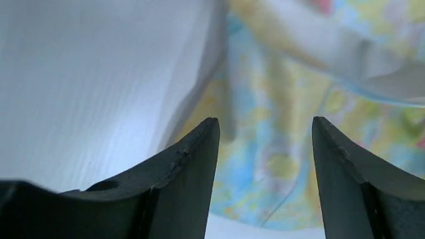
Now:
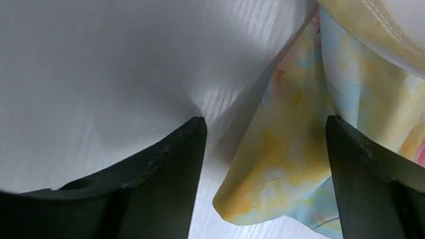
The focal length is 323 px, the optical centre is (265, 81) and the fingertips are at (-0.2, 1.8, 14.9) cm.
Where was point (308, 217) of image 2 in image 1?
[257, 216]
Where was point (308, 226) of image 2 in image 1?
[257, 224]
